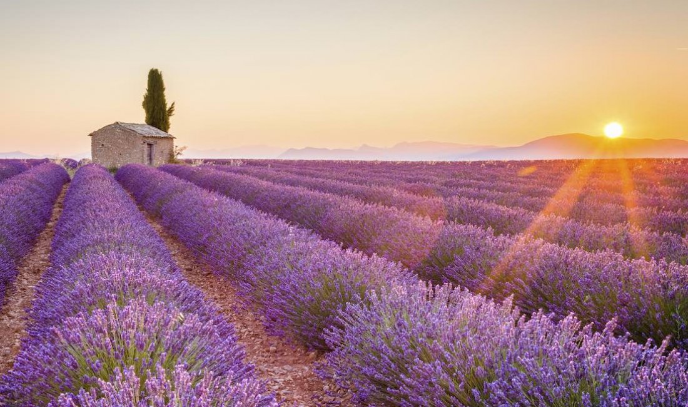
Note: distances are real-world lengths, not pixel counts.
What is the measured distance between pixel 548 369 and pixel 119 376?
1.52m

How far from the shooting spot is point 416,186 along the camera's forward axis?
35.2ft

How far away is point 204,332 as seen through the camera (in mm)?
2062

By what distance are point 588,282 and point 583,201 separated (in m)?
5.42

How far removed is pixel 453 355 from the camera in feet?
6.07

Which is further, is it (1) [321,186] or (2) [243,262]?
(1) [321,186]

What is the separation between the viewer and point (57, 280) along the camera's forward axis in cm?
296

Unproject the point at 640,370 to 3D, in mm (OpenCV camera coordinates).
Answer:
(1038, 585, 1490)

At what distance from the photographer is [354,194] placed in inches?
333

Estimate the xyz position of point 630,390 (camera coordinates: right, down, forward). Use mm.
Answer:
(916, 598, 1364)

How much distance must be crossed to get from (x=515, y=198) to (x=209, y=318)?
6919 mm

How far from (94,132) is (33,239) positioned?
21040 millimetres

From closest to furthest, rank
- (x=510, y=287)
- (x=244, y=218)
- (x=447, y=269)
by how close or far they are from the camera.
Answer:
1. (x=510, y=287)
2. (x=447, y=269)
3. (x=244, y=218)

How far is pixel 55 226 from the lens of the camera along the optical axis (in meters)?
7.67

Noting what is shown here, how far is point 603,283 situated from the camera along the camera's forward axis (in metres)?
2.74

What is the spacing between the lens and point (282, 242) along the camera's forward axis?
13.0 ft

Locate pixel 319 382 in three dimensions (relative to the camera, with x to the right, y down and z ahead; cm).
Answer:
(-16, 114, 270)

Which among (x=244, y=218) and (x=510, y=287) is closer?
(x=510, y=287)

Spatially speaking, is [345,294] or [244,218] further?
[244,218]

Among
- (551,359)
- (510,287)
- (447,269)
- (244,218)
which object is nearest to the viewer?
(551,359)

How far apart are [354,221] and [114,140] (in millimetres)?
23024

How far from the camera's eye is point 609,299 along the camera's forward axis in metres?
2.64

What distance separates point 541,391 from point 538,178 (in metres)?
13.5
